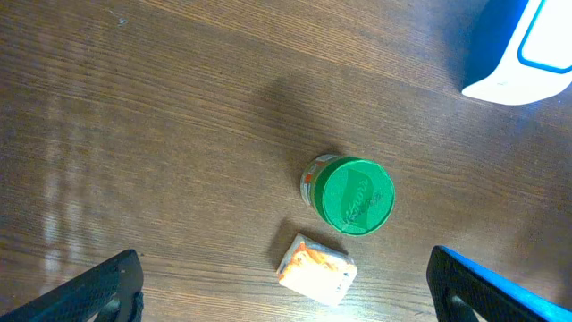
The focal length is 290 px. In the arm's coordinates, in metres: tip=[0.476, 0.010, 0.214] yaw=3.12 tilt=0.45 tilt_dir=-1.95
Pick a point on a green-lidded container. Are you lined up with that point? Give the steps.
Green-lidded container: at (346, 184)
Spot straight below the gripper: (250, 185)
Error right in the image ~ 0.075 m
Error up in the image ~ 0.010 m
Image right, in the arm's axes = (cos(yaw), sin(yaw)) = (cos(3.12), sin(3.12)) = (-1.000, 0.022)
Image up, in the arm's axes = (-sin(yaw), cos(yaw)) = (-0.022, -1.000)
Move = error right * image right + error up * image up = 0.075 * (-1.000, 0.022) + 0.010 * (-0.022, -1.000) = (-0.075, -0.008) m
Goal = tip + move = (0.476, 0.010) + (-0.075, -0.008) = (0.401, 0.002) m
Length of the move = sqrt((-0.075)**2 + (-0.008)**2) = 0.075 m
Lined up (within 0.02 m)? 0.075 >= 0.02, so no
